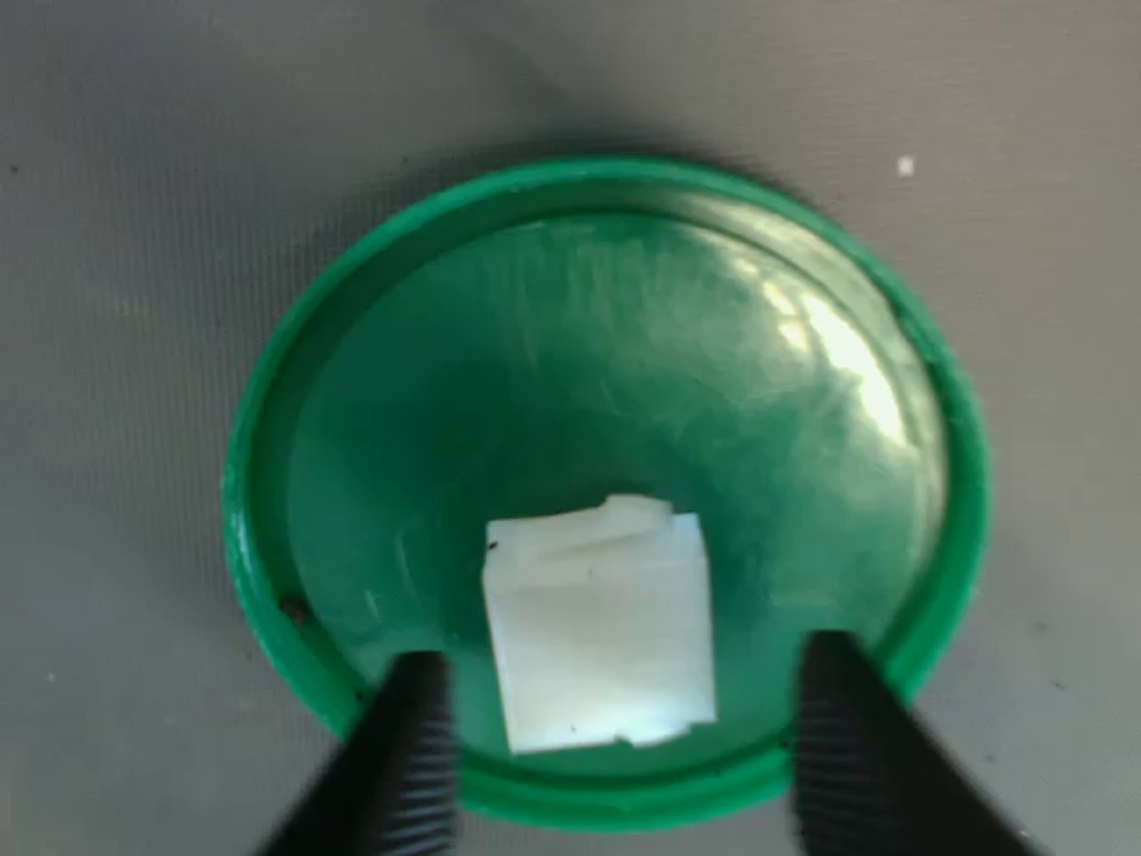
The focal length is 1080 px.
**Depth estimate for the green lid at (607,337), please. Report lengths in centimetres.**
It's roughly 12.1 cm from the lens.

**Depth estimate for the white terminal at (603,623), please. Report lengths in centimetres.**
It's roughly 12.6 cm from the lens.

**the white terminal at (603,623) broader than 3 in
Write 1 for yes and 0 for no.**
0

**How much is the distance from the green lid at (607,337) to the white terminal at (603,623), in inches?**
The distance is about 1.3 in.

